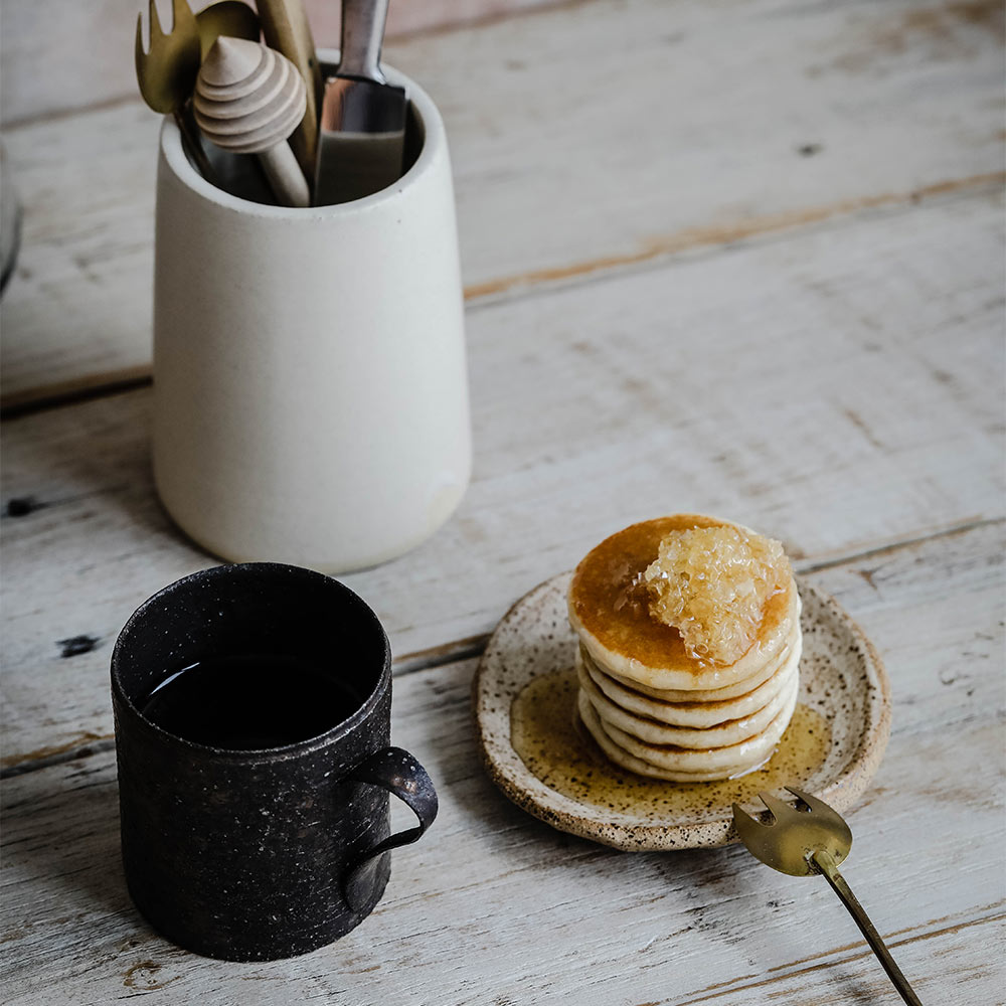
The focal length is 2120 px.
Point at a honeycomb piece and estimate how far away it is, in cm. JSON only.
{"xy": [715, 589], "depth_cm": 64.9}
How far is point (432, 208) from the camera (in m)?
0.698
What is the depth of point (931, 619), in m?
0.758
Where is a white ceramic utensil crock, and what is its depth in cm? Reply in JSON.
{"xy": [310, 362], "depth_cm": 70.3}
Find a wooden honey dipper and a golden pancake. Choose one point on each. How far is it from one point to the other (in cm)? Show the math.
Wooden honey dipper: pixel (255, 110), depth ≈ 67.3 cm
Golden pancake: pixel (649, 637), depth ≈ 65.1 cm
Difference in the image plane ≈ 20.7 cm
Depth difference = 67.3 − 65.1 = 2.2 cm
Total distance = √(difference in the image plane² + depth difference²) = √(20.7² + 2.2²) = 20.8 cm
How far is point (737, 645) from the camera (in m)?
0.644
